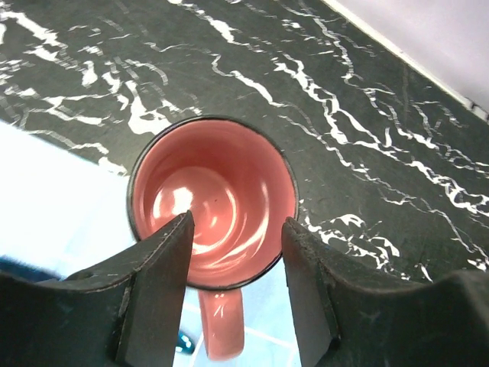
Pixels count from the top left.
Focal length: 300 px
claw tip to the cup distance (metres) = 0.049
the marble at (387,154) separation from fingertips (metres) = 0.253
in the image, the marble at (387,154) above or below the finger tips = above
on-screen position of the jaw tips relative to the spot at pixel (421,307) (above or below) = above
